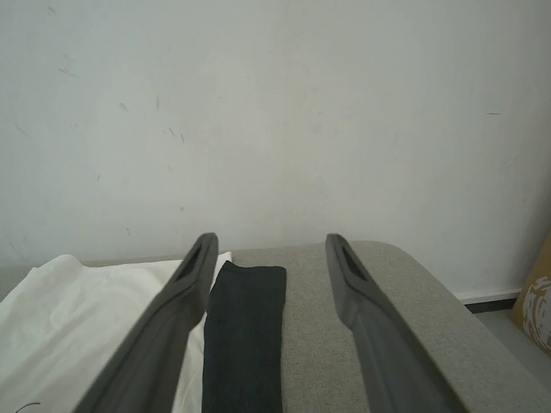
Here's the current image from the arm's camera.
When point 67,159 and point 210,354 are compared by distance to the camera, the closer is point 210,354.
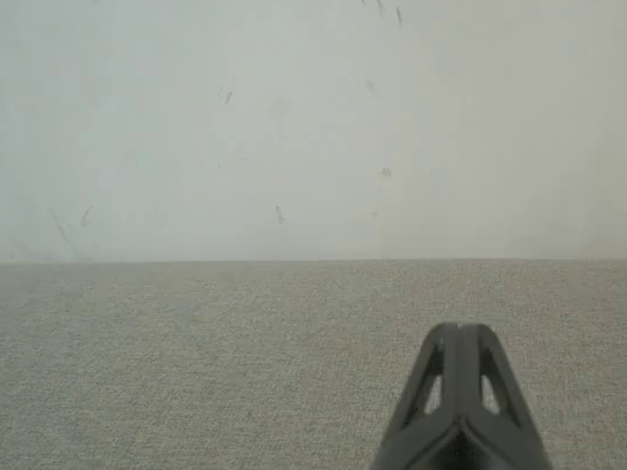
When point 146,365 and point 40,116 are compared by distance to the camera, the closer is point 146,365.
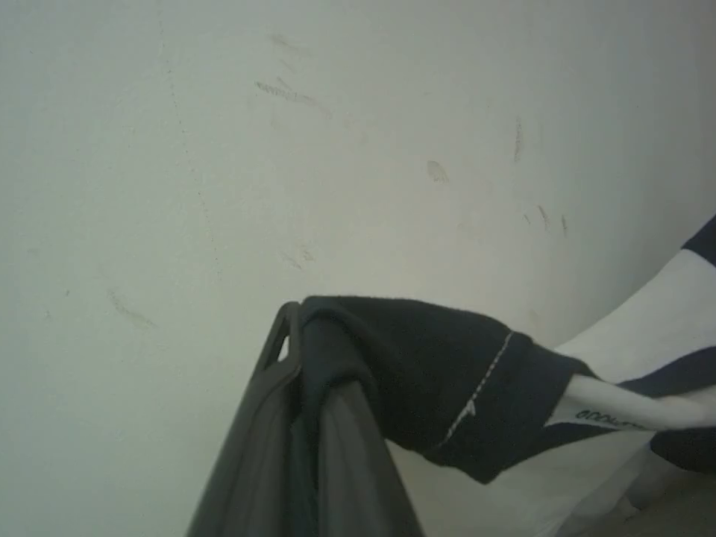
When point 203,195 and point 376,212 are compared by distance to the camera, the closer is point 203,195.
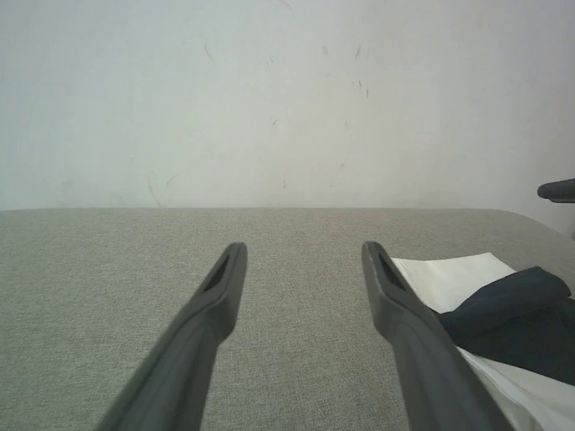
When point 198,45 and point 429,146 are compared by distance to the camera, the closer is point 198,45.
